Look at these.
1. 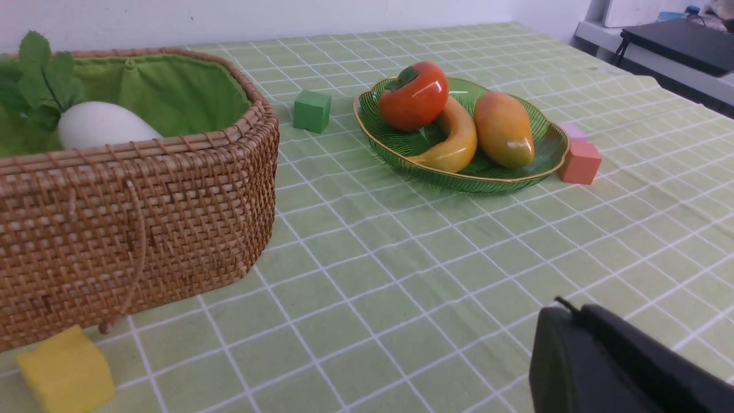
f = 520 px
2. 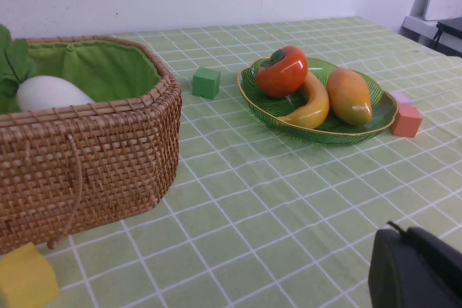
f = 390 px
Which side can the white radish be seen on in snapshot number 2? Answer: left
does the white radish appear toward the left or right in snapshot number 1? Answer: left
